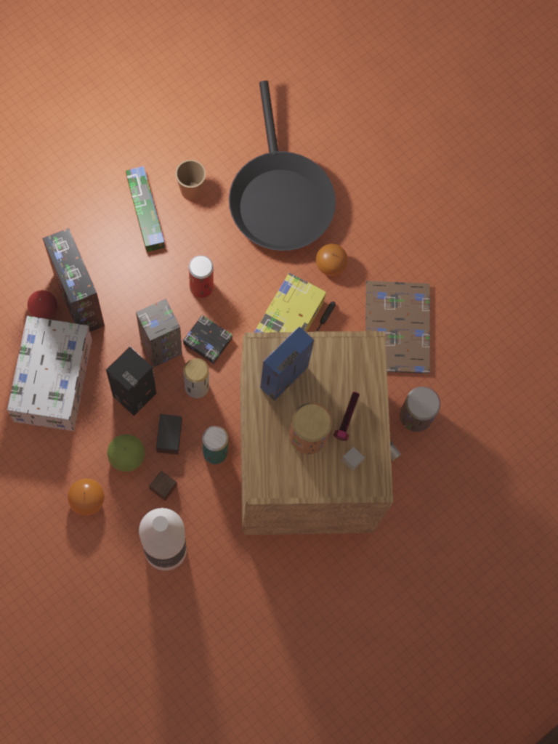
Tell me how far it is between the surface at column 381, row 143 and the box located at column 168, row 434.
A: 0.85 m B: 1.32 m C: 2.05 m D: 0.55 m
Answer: A
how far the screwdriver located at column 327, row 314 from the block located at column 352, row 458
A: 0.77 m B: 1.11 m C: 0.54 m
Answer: C
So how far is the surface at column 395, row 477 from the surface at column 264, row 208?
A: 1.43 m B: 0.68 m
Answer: B
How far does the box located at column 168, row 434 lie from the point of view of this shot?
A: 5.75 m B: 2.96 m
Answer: B
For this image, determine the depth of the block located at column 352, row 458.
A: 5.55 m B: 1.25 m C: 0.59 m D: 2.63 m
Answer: D
